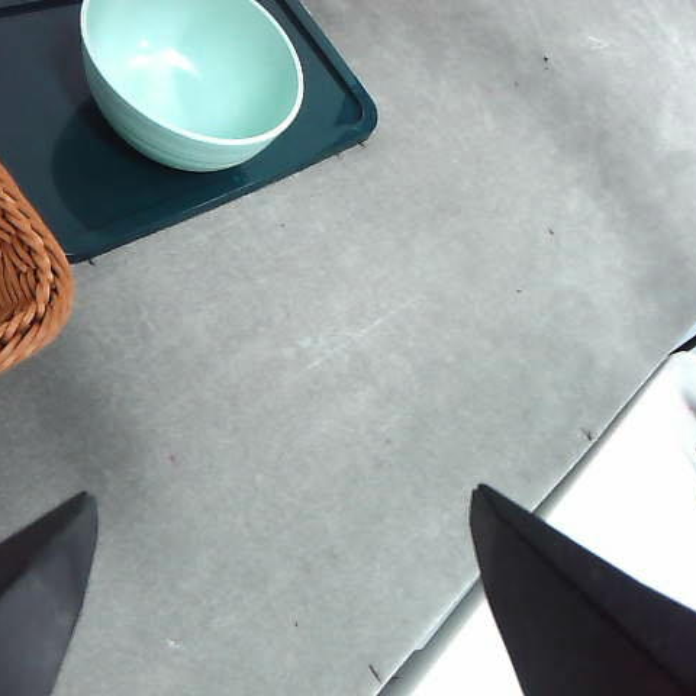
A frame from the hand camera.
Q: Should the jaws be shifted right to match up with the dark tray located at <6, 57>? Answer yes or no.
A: no
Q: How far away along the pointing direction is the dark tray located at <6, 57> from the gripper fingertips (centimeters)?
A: 29.6 centimeters
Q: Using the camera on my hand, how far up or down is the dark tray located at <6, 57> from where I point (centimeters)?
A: up: 9.4 centimeters
